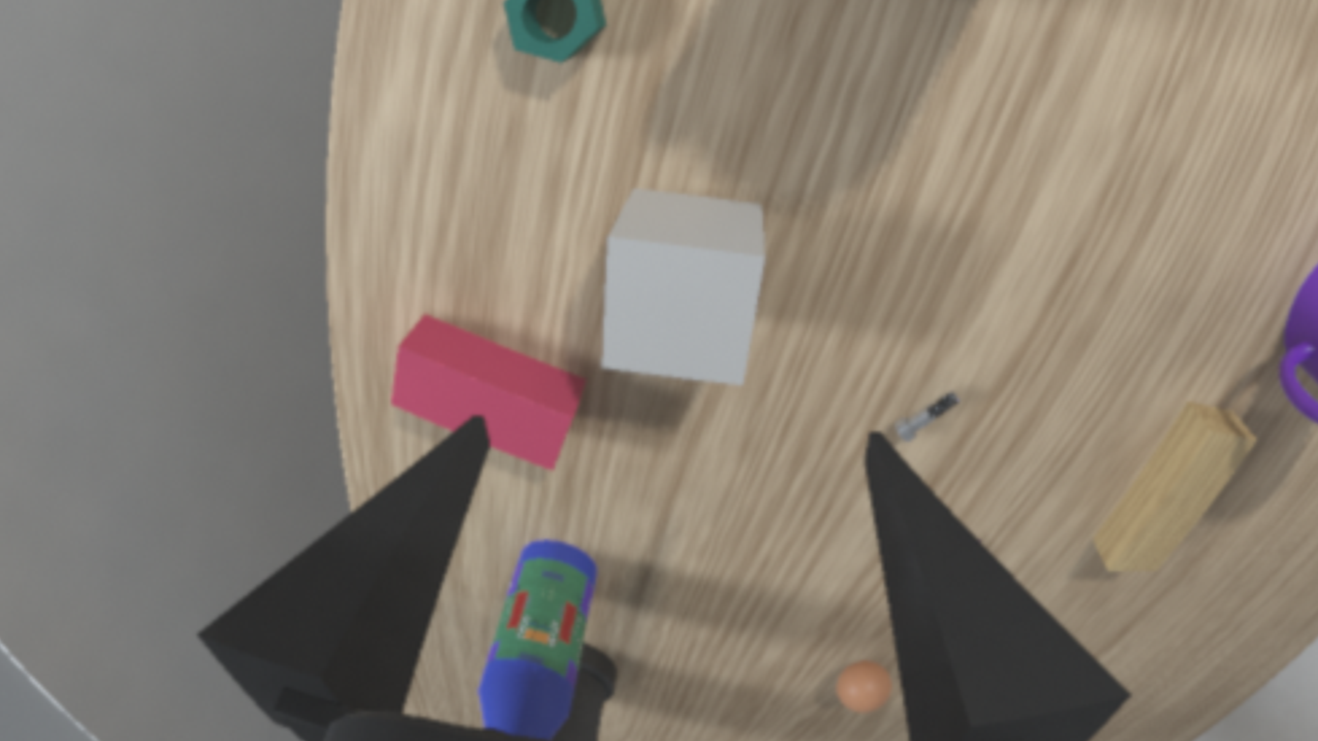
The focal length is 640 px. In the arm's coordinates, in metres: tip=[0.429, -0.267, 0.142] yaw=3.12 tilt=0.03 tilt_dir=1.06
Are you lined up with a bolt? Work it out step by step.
Bolt: at (923, 416)
Where the gripper would land: (691, 318)
Offset right in the image ≈ 0.107 m
Offset up in the image ≈ -0.073 m
Image right, in the arm's axes = (cos(yaw), sin(yaw)) = (cos(3.12), sin(3.12)) = (-1.000, 0.022)
Image up, in the arm's axes = (-sin(yaw), cos(yaw)) = (-0.022, -1.000)
Move = offset right × image right + offset up × image up = 0.107 × (-1.000, 0.022) + (-0.073) × (-0.022, -1.000) = (-0.105, 0.075) m
New position = tip + move = (0.429, -0.267) + (-0.105, 0.075) = (0.324, -0.192) m
Length of the move = √((-0.105)² + 0.075²) = 0.129 m
Lined up (within 0.02 m)? 0.129 ≥ 0.02, so no
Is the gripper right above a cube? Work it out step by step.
Cube: at (683, 286)
Where the gripper would land: (691, 318)
Offset right in the image ≈ -0.003 m
Offset up in the image ≈ 0.012 m
Image right, in the arm's axes = (cos(yaw), sin(yaw)) = (cos(3.12), sin(3.12)) = (-1.000, 0.022)
Image up, in the arm's axes = (-sin(yaw), cos(yaw)) = (-0.022, -1.000)
Move = offset right × image right + offset up × image up = -0.003 × (-1.000, 0.022) + 0.012 × (-0.022, -1.000) = (0.003, -0.012) m
New position = tip + move = (0.429, -0.267) + (0.003, -0.012) = (0.432, -0.279) m
Length of the move = √(0.003² + (-0.012)²) = 0.012 m
Lined up (within 0.02 m)? 0.012 < 0.02, so yes
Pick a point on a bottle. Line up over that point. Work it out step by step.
Bottle: at (537, 639)
Where the gripper would land: (691, 318)
Offset right in the image ≈ -0.081 m
Offset up in the image ≈ -0.187 m
Image right, in the arm's axes = (cos(yaw), sin(yaw)) = (cos(3.12), sin(3.12)) = (-1.000, 0.022)
Image up, in the arm's axes = (-sin(yaw), cos(yaw)) = (-0.022, -1.000)
Move = offset right × image right + offset up × image up = -0.081 × (-1.000, 0.022) + (-0.187) × (-0.022, -1.000) = (0.085, 0.185) m
New position = tip + move = (0.429, -0.267) + (0.085, 0.185) = (0.514, -0.082) m
Length of the move = √(0.085² + 0.185²) = 0.204 m
Lined up before the move (within 0.02 m)? 0.204 ≥ 0.02, so no
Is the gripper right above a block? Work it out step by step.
Block: at (489, 383)
Where the gripper would land: (691, 318)
Offset right in the image ≈ -0.091 m
Offset up in the image ≈ -0.050 m
Image right, in the arm's axes = (cos(yaw), sin(yaw)) = (cos(3.12), sin(3.12)) = (-1.000, 0.022)
Image up, in the arm's axes = (-sin(yaw), cos(yaw)) = (-0.022, -1.000)
Move = offset right × image right + offset up × image up = -0.091 × (-1.000, 0.022) + (-0.050) × (-0.022, -1.000) = (0.092, 0.048) m
New position = tip + move = (0.429, -0.267) + (0.092, 0.048) = (0.521, -0.219) m
Length of the move = √(0.092² + 0.048²) = 0.104 m
Lined up (within 0.02 m)? 0.104 ≥ 0.02, so no
